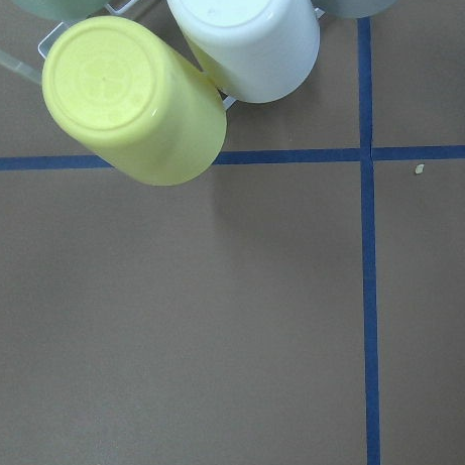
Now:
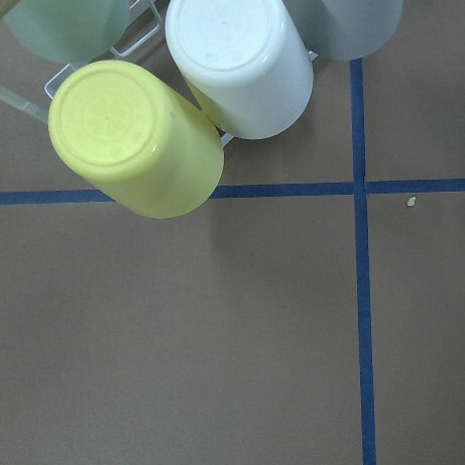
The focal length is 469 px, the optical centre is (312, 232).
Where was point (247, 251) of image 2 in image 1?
[250, 219]
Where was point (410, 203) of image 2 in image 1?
[417, 170]
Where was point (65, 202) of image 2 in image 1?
[63, 167]
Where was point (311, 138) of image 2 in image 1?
[316, 102]
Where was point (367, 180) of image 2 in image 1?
[374, 146]
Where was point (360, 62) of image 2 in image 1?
[368, 20]
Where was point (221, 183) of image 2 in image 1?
[223, 149]
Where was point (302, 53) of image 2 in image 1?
[308, 11]
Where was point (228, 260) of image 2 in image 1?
[231, 228]
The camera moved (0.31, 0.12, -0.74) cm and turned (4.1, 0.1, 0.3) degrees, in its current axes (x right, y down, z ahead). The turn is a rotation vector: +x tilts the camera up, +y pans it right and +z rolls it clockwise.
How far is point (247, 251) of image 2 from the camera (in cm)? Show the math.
In image 1: (250, 219)
Lens distortion: small
Corrected for the turn = (250, 219) rotated by (-4.1, -0.1, -0.3) degrees = (249, 253)
Parallax in x = 249 - 247 = 2 px, too small to triangulate
Estimated depth ≈ 36.1 cm
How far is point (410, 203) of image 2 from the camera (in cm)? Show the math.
In image 1: (417, 170)
Lens distortion: small
Corrected for the turn = (417, 170) rotated by (-4.1, -0.1, -0.3) degrees = (415, 203)
Parallax in x = 415 - 410 = 5 px, too small to triangulate
Estimated depth ≈ 36.1 cm
